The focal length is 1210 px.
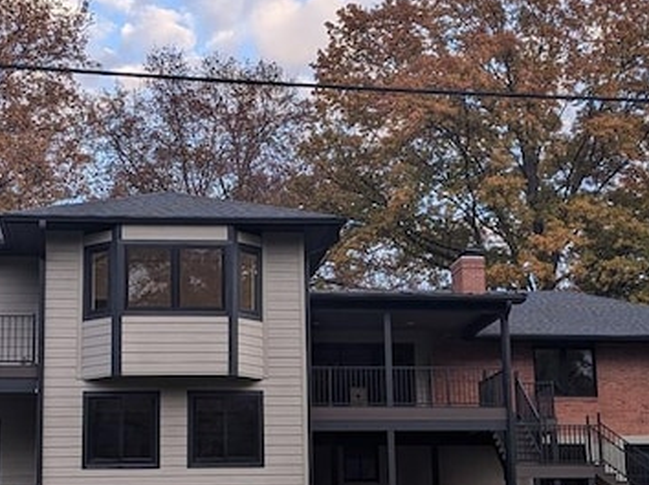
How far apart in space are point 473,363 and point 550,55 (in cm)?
1426

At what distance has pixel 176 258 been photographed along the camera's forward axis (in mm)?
20555

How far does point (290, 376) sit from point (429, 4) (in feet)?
66.9

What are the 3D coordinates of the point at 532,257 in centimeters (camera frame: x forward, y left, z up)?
(3528, -602, -43)

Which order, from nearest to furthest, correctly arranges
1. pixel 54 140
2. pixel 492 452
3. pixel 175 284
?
pixel 175 284
pixel 492 452
pixel 54 140

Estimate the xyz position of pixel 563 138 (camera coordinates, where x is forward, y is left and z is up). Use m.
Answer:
(37.54, -7.33, 3.20)

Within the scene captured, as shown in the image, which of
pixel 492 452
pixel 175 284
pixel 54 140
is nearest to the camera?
pixel 175 284

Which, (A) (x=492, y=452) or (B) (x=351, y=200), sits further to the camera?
(B) (x=351, y=200)

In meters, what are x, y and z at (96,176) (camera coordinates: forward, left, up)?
(40.27, 7.65, 2.21)

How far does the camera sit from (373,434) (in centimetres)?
2410

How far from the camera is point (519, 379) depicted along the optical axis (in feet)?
85.6

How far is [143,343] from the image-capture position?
20.1 metres

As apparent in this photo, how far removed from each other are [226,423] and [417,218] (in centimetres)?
1827

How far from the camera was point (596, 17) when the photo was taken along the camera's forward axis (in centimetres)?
3759

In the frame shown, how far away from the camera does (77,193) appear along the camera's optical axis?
3725 cm

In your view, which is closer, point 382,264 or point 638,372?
point 638,372

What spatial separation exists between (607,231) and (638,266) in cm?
135

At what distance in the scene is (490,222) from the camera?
38.2 m

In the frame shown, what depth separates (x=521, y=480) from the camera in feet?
78.2

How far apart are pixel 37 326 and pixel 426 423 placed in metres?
7.26

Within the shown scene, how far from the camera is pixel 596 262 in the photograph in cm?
3564

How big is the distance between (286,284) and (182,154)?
20434 millimetres
